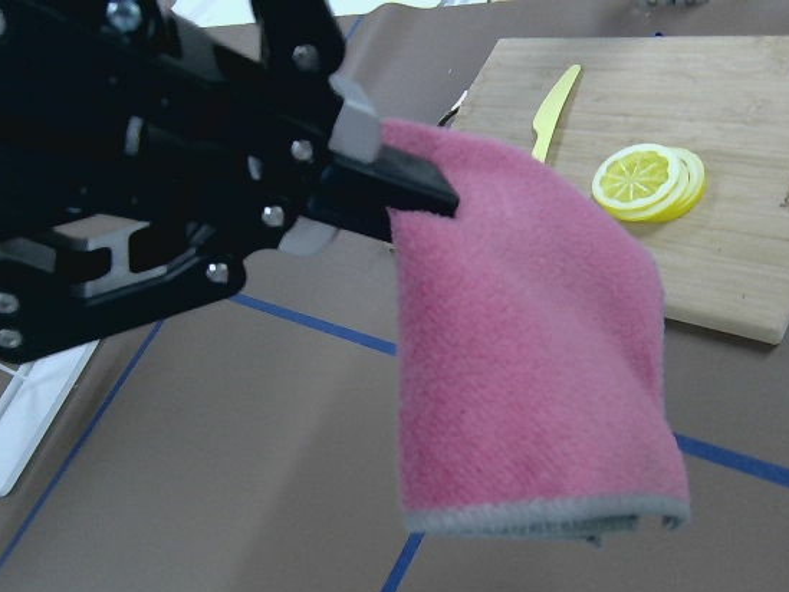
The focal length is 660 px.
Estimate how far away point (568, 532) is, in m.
0.150
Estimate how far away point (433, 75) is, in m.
0.687
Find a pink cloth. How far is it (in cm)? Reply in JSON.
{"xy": [536, 434], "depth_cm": 14.8}
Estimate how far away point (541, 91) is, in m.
0.580
